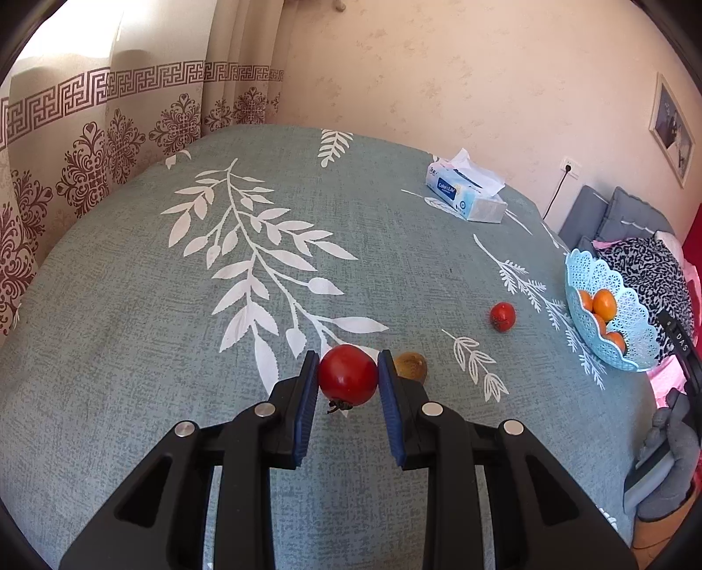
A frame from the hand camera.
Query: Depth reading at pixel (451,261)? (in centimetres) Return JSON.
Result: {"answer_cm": 28.9}
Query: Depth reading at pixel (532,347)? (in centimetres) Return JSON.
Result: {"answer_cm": 21.9}
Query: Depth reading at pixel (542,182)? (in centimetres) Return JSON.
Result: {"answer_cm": 111.3}
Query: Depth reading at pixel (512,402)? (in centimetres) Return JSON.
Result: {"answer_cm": 17.2}
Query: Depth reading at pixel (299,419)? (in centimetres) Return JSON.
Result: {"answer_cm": 7.4}
